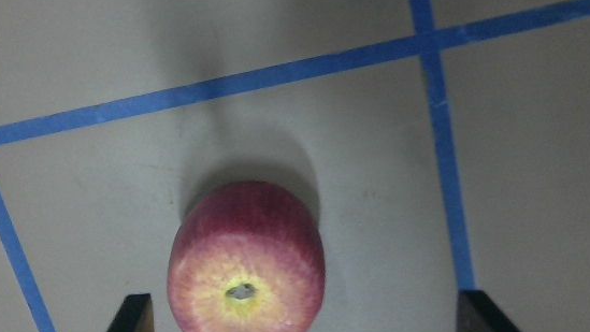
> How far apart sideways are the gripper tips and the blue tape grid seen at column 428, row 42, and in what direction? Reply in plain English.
To be in line with the blue tape grid seen at column 428, row 42, the fingertips should slide 2.6 inches right.
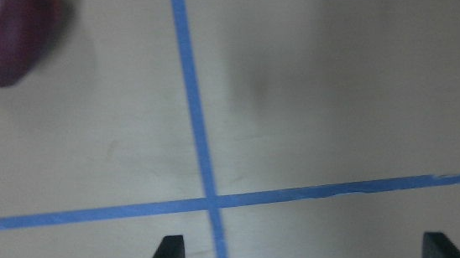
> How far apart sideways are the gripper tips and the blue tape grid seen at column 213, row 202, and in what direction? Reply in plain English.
To be in line with the blue tape grid seen at column 213, row 202, the fingertips should slide 2.3 inches left.
